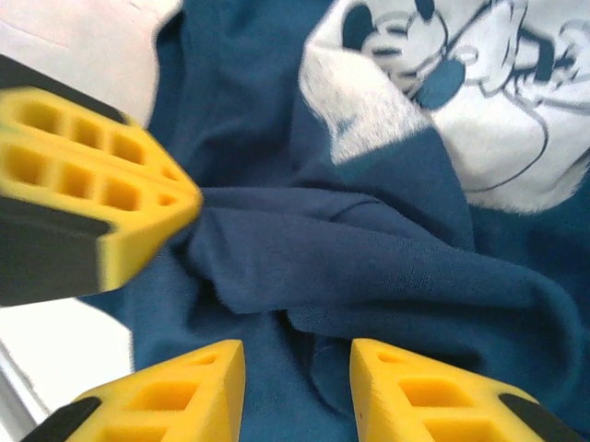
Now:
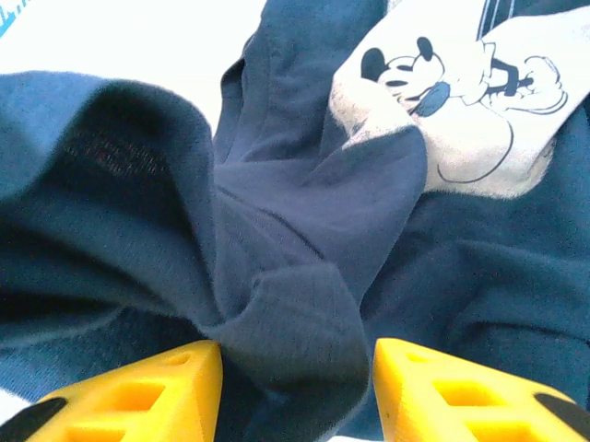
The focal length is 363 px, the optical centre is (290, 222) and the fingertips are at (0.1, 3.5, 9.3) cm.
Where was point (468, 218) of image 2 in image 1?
[476, 237]
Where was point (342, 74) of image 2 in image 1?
[317, 42]
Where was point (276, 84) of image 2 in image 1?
[228, 48]
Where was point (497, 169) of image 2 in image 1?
[517, 178]
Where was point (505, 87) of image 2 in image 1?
[536, 68]
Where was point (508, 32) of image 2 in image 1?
out of view
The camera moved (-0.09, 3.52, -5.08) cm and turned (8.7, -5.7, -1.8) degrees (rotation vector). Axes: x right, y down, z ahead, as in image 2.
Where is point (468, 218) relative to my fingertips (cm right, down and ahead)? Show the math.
Same point in image 1: (476, 237)
Lens distortion: small
With the camera's turn undone = (476, 237) rotated by (-8.7, 5.7, 1.8) degrees = (527, 303)
Shift in y = 303 − 218 = 85 px
Pixels from centre = 303 − 222 = 81 px
Depth = (focal length × move down − pixels from centre × move ahead) ÷ shift = (363 × 3.52 − 81 × (-5.08)) ÷ 85 = (1277.76 − (-411.48)) ÷ 85 = 1689.24 ÷ 85 = 19.9 cm
Right of the camera = (x − centre x) × depth ÷ focal length = (468 − 290) × 19.9 ÷ 363 = 9.8 cm
Down from the camera = (y − centre y) × depth ÷ focal length = (218 − 222) × 19.9 ÷ 363 = -0.2 cm
Offset = (right, down, depth) − fingertips = (9.8, -0.2, 19.9) − (0.1, 3.5, 9.3) = (9.7, -3.7, 10.6) cm
Between the fingers? no
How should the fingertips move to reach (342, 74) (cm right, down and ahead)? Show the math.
Same point in image 1: (317, 42)
Lens distortion: small
With the camera's turn undone = (317, 42) rotated by (-8.7, 5.7, 1.8) degrees = (356, 106)
Shift in y = 106 − 74 = 32 px
Pixels from centre = 106 − 222 = -116 px
Depth = (focal length × move down − pixels from centre × move ahead) ÷ shift = (363 × 3.52 − (-116) × (-5.08)) ÷ 32 = (1277.76 − 589.28) ÷ 32 = 688.48 ÷ 32 = 21.5 cm
Right of the camera = (x − centre x) × depth ÷ focal length = (342 − 290) × 21.5 ÷ 363 = 3.1 cm
Down from the camera = (y − centre y) × depth ÷ focal length = (74 − 222) × 21.5 ÷ 363 = -8.8 cm
Offset = (right, down, depth) − fingertips = (3.1, -8.8, 21.5) − (0.1, 3.5, 9.3) = (3.0, -12.3, 12.2) cm
Between the fingers? no
